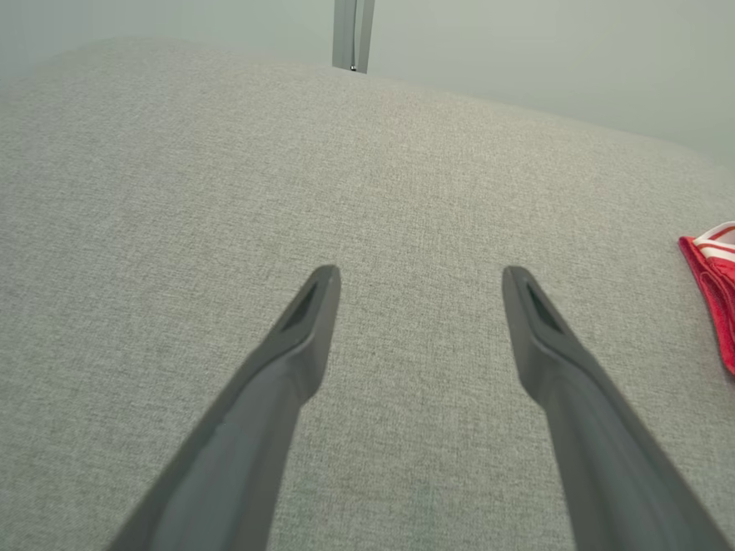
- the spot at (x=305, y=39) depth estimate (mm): 689
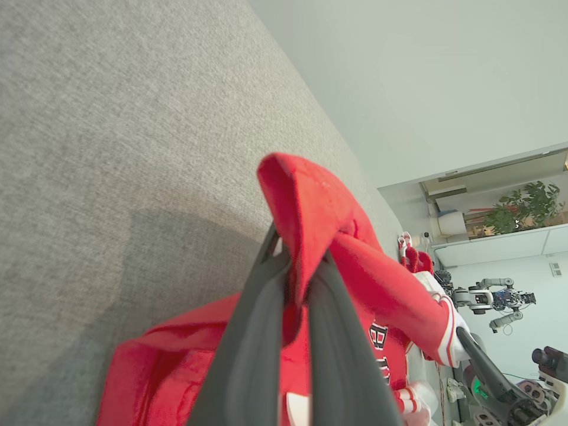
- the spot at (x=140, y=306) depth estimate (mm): 108
